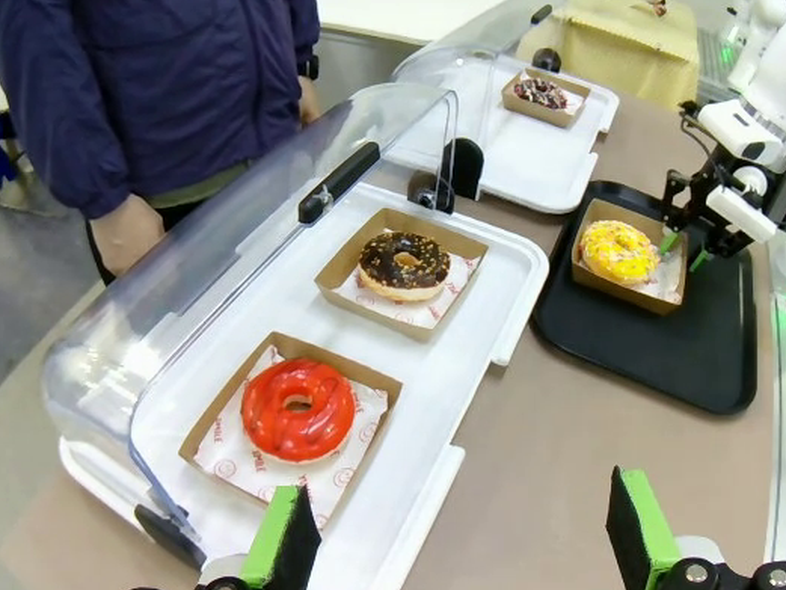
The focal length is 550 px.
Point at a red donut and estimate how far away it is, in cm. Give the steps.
Location: (296, 403)
Endpoints: (242, 411), (353, 411)
Apparent size = 353 - 242 = 111 px
Physical size ≈ 8.9 cm
Distance = focal length * physical size / apparent size = 550 * 8.9 / 111 = 44.1 cm
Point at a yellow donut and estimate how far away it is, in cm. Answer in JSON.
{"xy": [619, 252], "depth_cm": 58.7}
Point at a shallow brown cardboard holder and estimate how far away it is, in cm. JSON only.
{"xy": [391, 219], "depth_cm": 60.4}
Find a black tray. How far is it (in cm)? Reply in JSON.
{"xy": [696, 353], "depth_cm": 54.7}
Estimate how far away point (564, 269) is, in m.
0.614
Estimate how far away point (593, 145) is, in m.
0.823
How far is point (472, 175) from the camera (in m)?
0.656
